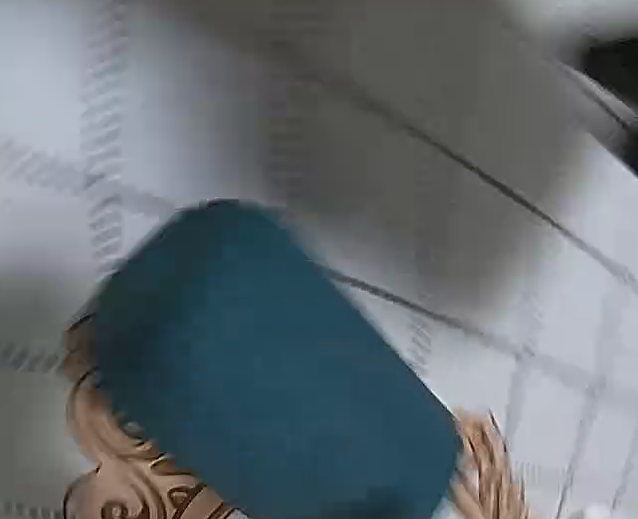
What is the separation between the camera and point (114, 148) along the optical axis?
0.653ft

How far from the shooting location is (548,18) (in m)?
0.251

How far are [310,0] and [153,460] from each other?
0.185 metres

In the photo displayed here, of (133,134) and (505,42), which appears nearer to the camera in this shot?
(133,134)

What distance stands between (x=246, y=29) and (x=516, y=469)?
0.265 metres

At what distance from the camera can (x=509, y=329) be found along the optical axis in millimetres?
289

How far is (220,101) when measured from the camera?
0.686ft

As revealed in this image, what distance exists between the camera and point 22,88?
0.181 meters

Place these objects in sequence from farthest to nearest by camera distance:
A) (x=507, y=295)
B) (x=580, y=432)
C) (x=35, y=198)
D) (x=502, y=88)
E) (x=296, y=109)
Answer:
1. (x=580, y=432)
2. (x=507, y=295)
3. (x=502, y=88)
4. (x=296, y=109)
5. (x=35, y=198)

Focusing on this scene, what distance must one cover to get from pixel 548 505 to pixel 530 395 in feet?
0.300

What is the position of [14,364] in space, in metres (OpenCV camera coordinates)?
(-0.111, 0.033, 0.201)

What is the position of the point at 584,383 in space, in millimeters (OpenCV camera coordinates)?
(152, 67, 323)

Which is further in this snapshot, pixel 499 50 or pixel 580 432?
pixel 580 432

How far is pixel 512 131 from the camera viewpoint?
0.850 feet

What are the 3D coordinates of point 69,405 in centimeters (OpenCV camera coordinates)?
(-9.4, 5.0, 21.3)

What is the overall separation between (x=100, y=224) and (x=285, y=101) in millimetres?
77

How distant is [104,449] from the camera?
0.729 feet

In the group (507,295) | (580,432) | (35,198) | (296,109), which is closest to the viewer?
(35,198)

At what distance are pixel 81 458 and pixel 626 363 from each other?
0.996 feet

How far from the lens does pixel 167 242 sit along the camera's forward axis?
202 millimetres

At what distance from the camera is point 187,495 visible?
0.240 m

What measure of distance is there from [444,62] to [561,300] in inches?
5.45
